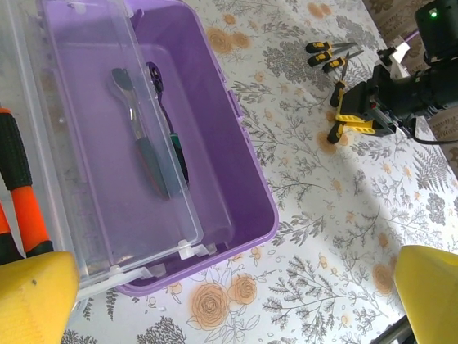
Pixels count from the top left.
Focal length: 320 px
Q: How far to the side of the end effector does the glossy purple plastic box at (248, 147) lie (millimetres)? Digits only. Positive means right.
A: +14
Q: Can you tell how far the glossy purple plastic box at (248, 147) is from the camera (millimetres)? Digits only.
A: 296
